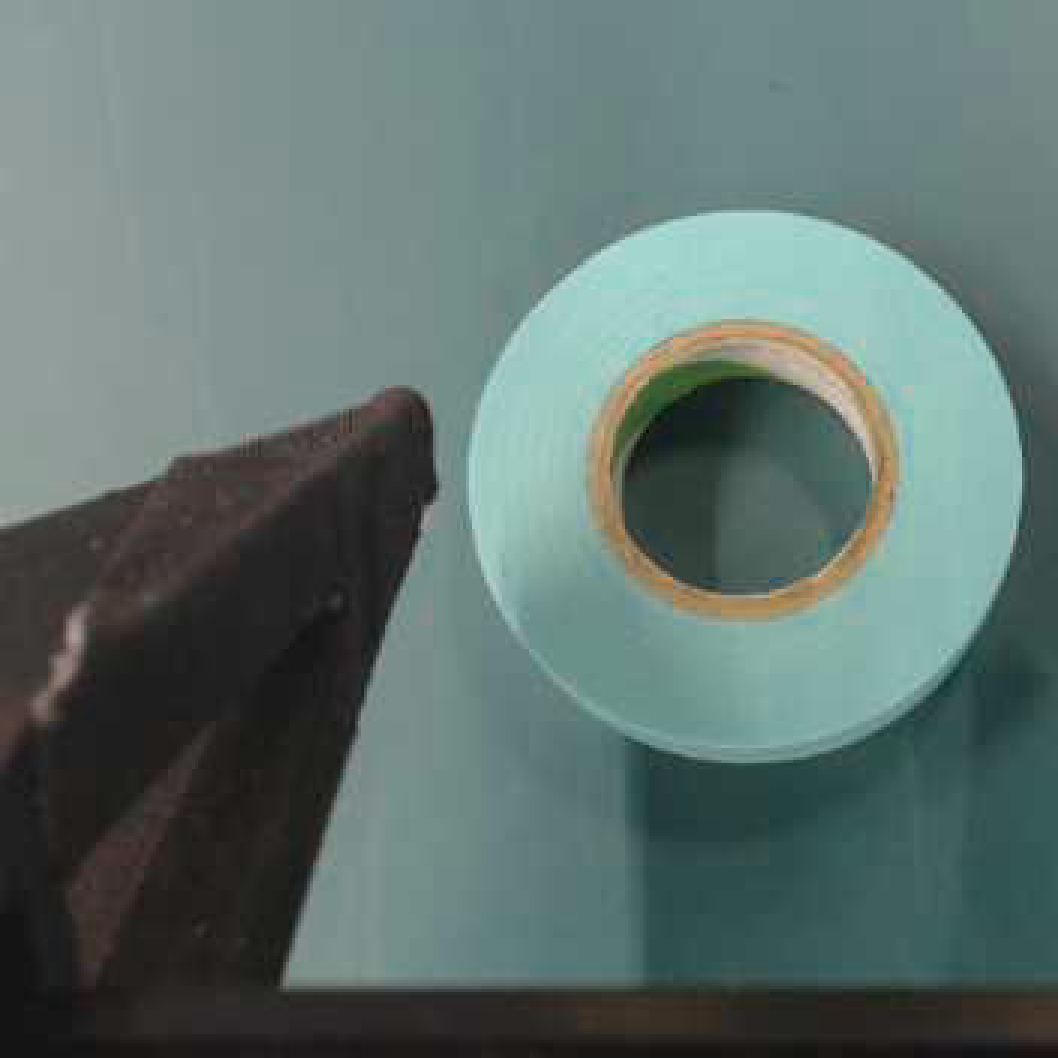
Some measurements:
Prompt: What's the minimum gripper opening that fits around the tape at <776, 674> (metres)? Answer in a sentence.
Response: The true width of the tape at <776, 674> is 0.052 metres.

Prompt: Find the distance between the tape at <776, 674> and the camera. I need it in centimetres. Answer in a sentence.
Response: Along the camera's viewing axis, the tape at <776, 674> is 18.0 centimetres out.

